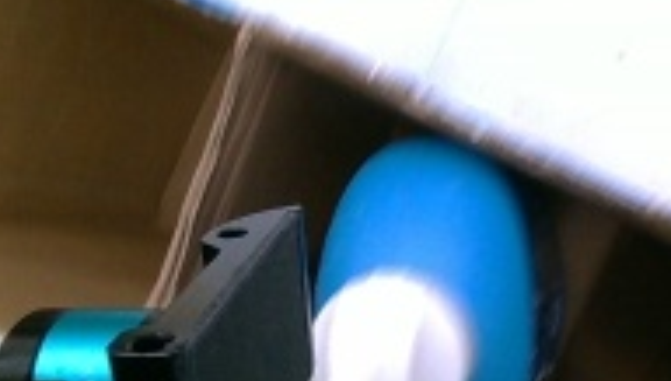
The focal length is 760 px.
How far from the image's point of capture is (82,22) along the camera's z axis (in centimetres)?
29.3

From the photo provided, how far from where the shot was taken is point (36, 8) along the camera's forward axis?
27.3cm

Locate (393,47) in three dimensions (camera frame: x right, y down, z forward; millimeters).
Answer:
(28, -65, 354)

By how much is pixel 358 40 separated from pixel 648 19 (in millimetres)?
131

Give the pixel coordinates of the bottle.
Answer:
(442, 277)

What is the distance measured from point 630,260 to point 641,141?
5.2 centimetres

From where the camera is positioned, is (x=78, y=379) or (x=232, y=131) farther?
(x=232, y=131)

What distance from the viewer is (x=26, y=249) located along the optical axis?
0.901 feet

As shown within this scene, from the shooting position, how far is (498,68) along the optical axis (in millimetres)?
337

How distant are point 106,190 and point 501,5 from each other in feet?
0.617

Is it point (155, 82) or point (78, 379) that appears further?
point (155, 82)

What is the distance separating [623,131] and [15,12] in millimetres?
230

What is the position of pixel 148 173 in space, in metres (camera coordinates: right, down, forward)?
(-0.082, -0.007, 0.369)

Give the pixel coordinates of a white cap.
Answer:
[386,354]

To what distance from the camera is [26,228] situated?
0.295m

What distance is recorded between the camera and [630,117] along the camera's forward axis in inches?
12.45

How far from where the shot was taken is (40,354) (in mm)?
87

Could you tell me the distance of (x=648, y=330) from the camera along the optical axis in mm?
303
